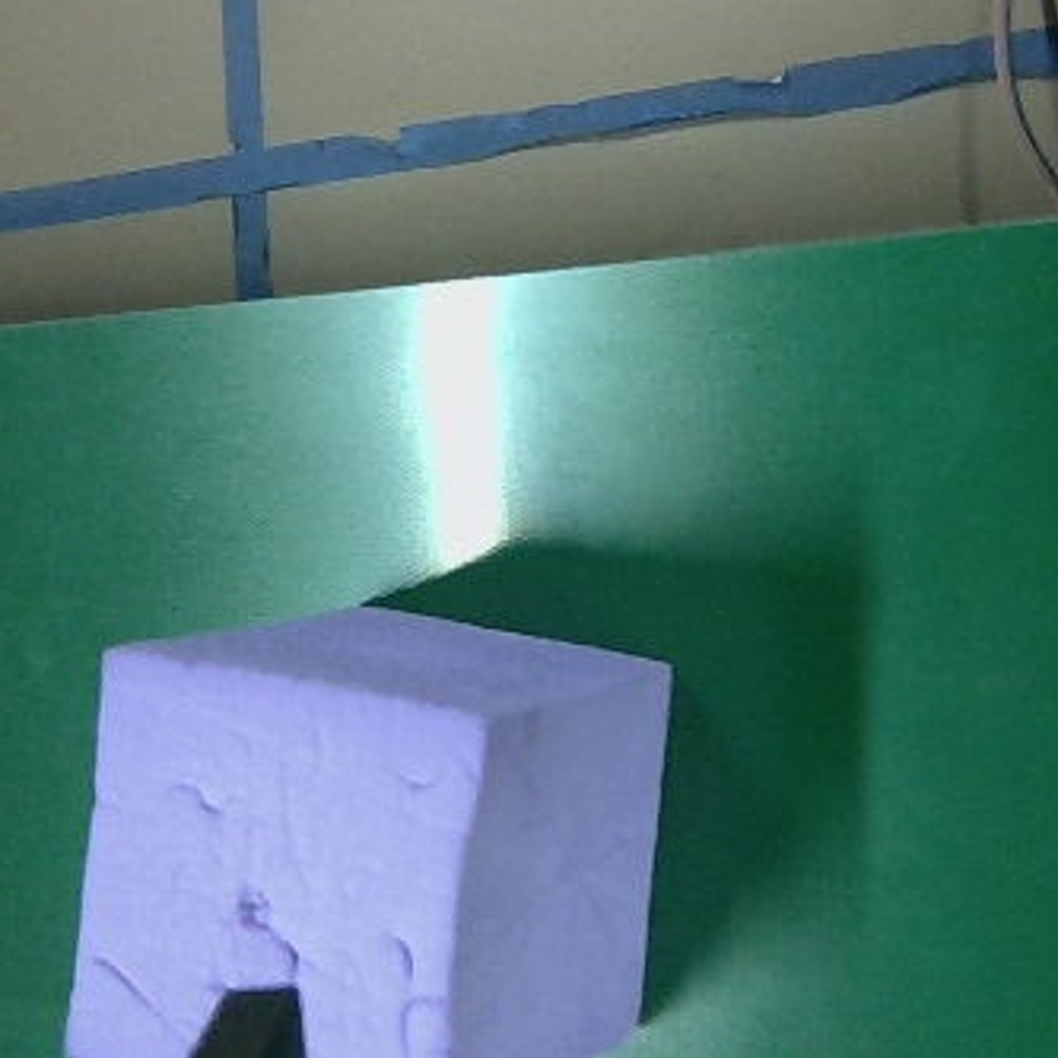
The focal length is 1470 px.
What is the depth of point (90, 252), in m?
0.365
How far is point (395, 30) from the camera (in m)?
0.328
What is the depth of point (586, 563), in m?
0.234
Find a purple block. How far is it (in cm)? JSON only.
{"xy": [379, 808], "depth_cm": 18.4}
